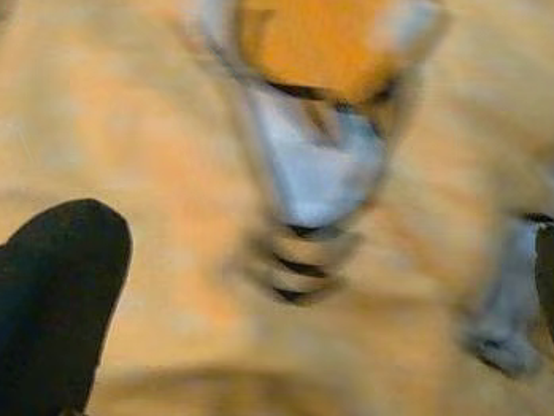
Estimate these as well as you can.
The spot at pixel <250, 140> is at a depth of 0.279 m.
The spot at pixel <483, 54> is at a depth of 0.304 m.
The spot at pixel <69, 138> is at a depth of 0.276 m.
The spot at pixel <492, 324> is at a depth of 0.303 m.
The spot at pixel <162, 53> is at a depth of 0.305 m.
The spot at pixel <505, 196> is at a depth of 0.299 m.
